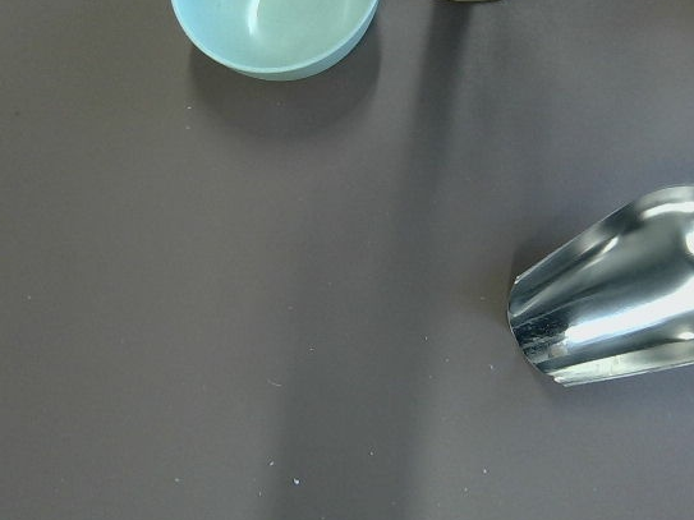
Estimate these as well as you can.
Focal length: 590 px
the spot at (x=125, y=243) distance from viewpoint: 41.5 cm
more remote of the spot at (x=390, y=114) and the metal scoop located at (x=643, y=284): the spot at (x=390, y=114)
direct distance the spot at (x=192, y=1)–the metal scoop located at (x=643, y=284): 32.5 cm
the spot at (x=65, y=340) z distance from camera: 41.3 cm
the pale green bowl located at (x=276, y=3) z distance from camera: 40.9 cm
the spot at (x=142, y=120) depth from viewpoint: 42.4 cm
